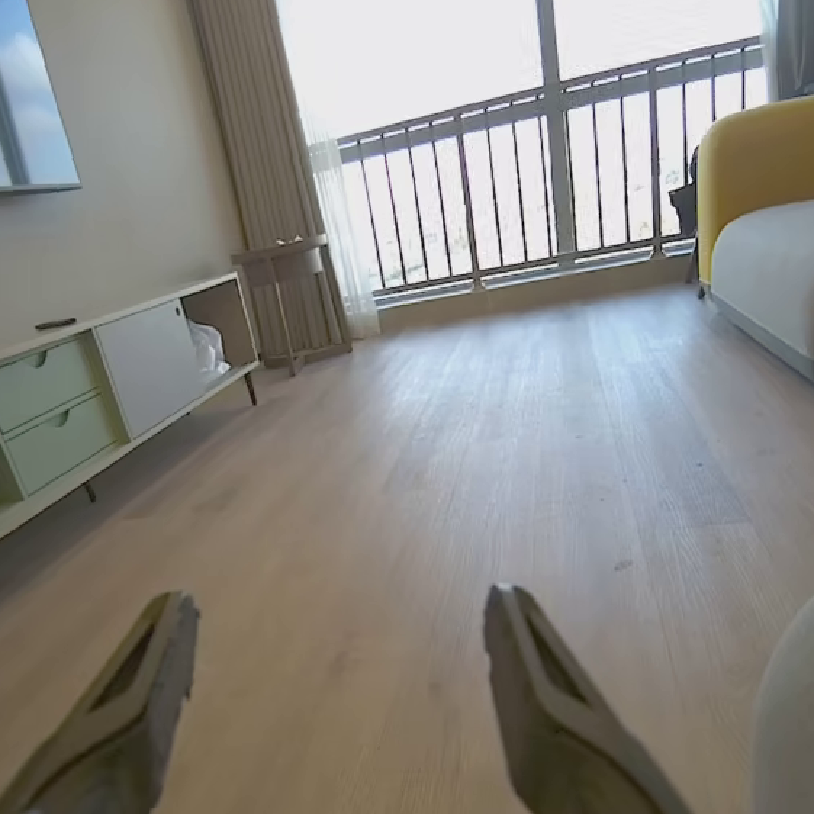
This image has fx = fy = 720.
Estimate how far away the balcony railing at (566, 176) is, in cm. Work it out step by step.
Physical size ≈ 80.2 cm
Endpoints: (546, 89), (585, 259)
Apparent size = √((585 − 546)² + (259 − 89)²) = 174 px
Distance from the camera = focal length × physical size / apparent size = 720 × 80.2 / 174 = 331.9 cm
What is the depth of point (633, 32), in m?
3.13
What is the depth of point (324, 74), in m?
3.46
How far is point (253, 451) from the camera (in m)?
2.23
